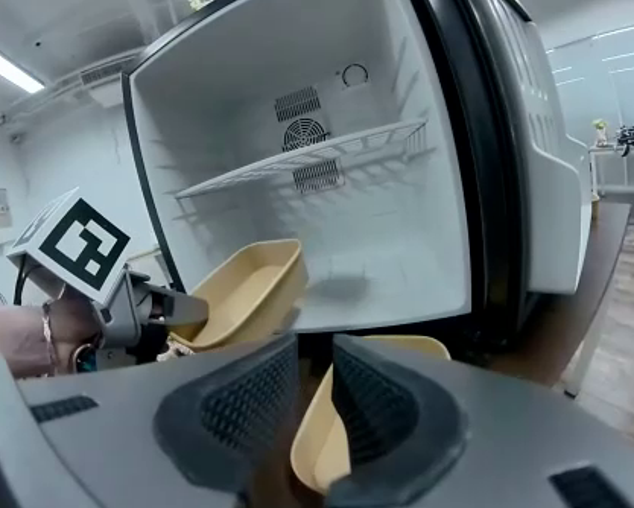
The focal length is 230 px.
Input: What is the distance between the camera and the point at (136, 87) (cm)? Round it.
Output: 23 cm
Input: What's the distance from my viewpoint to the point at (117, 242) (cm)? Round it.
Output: 15 cm
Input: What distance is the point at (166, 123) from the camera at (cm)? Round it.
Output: 29 cm
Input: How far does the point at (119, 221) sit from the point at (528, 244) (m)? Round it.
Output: 4.03 m
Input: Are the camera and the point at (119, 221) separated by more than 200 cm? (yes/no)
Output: yes
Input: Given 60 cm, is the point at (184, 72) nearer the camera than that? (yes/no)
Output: yes
